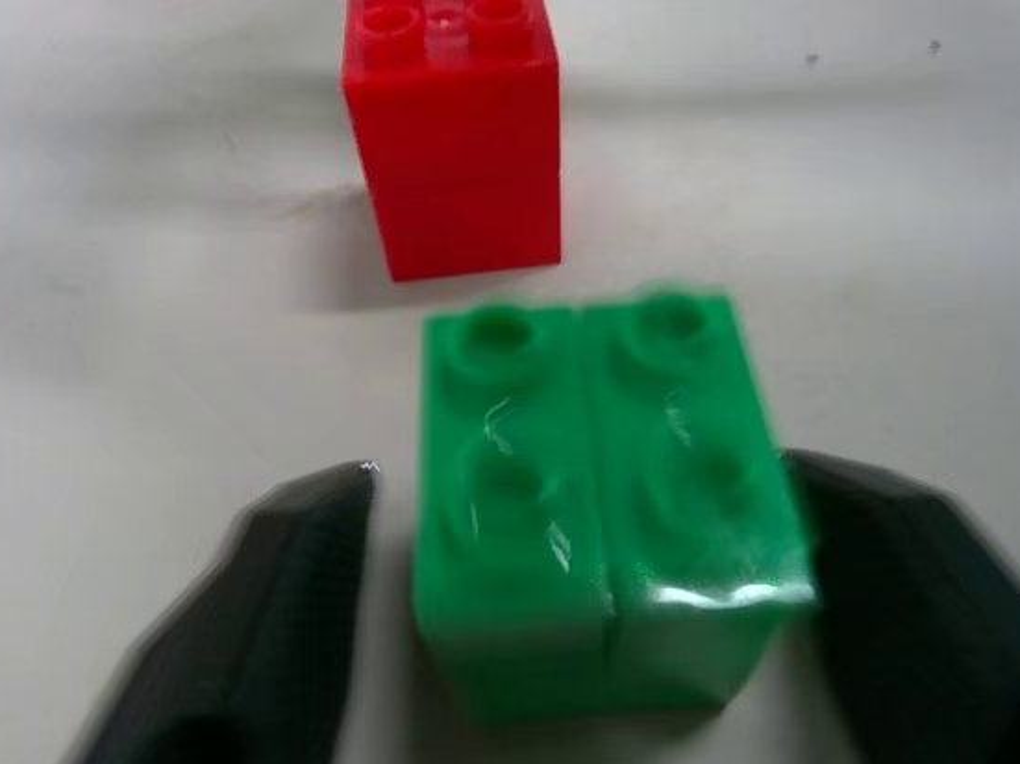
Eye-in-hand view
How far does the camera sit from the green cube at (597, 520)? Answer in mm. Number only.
69

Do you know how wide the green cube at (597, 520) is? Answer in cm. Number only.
3.7

